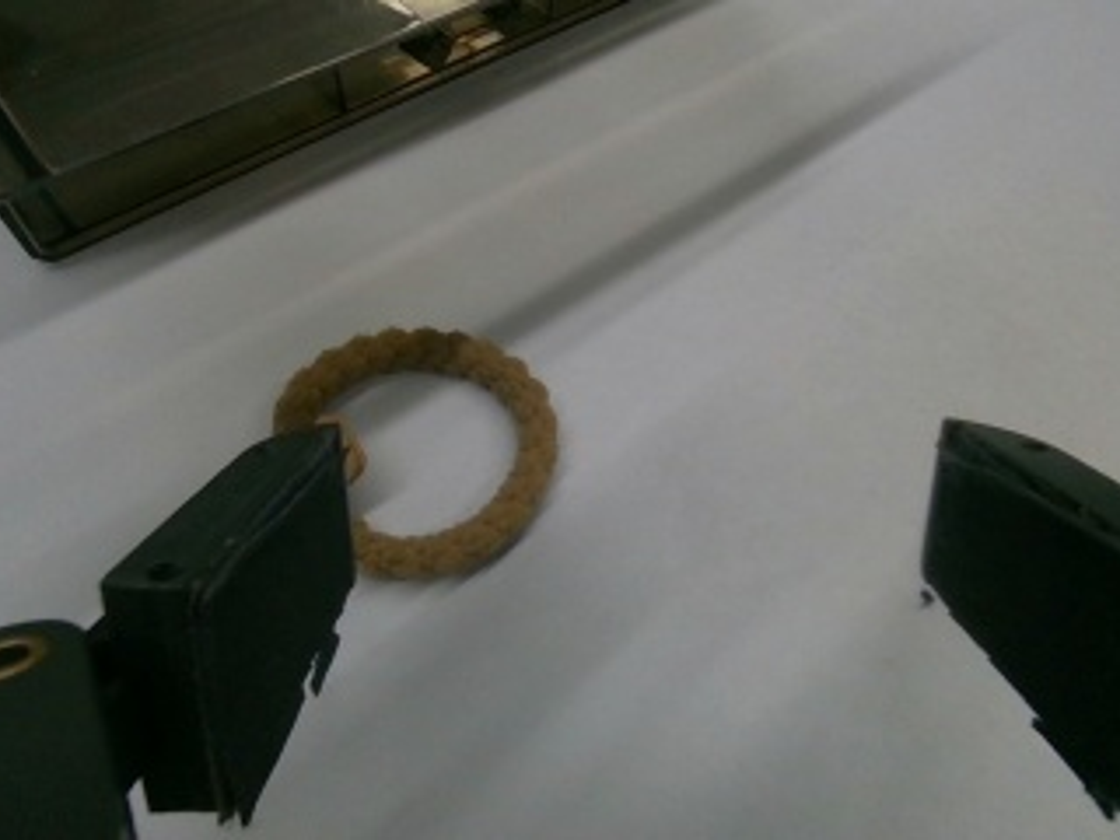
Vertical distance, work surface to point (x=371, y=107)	0.0 cm
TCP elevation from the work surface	4.1 cm
